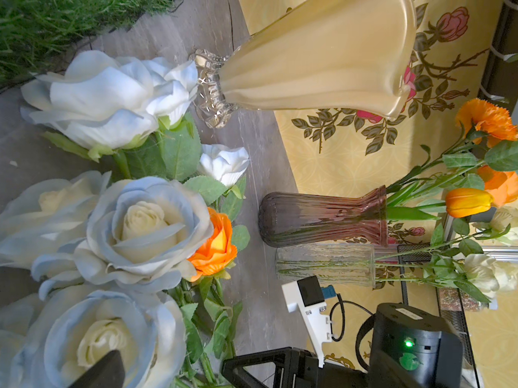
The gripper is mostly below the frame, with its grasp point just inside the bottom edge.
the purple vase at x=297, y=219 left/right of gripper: Right
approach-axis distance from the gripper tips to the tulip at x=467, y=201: 9 inches
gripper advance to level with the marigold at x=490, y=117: 10 inches
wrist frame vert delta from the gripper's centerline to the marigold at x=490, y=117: Up 2 inches
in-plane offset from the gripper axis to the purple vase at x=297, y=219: Right 4 inches; down 5 inches
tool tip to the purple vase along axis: 14 inches
